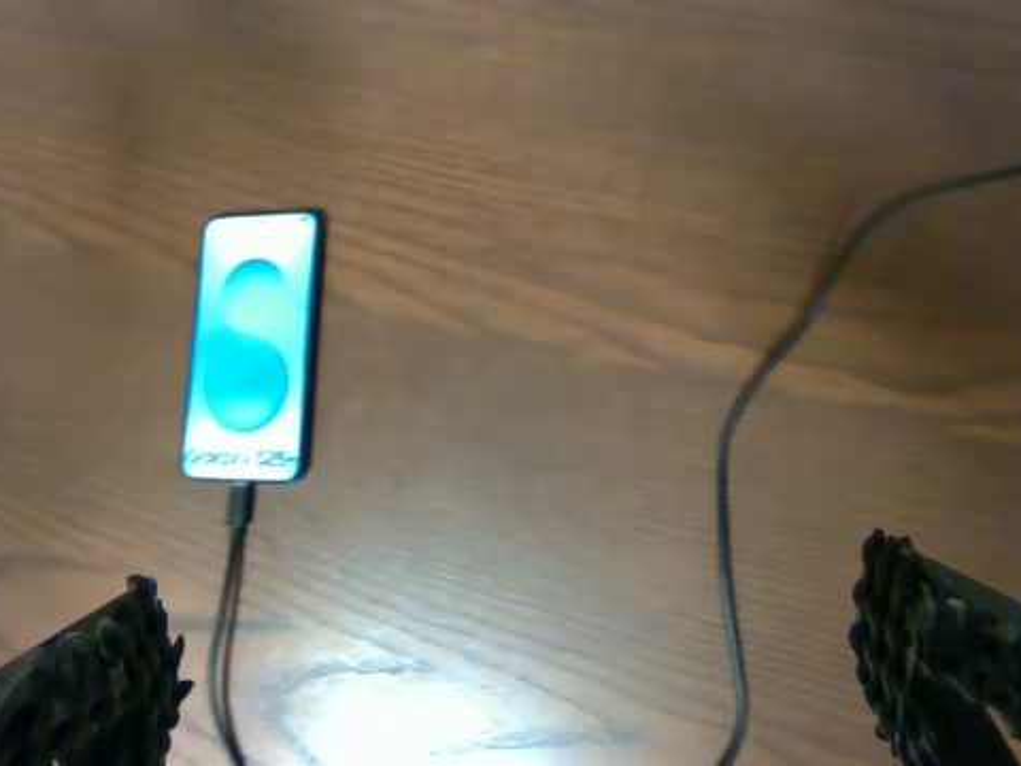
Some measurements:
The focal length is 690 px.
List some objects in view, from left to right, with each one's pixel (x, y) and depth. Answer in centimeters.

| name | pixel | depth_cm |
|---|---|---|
| black cable | [241, 507] | 38.8 |
| smartphone with blue screen | [254, 347] | 39.6 |

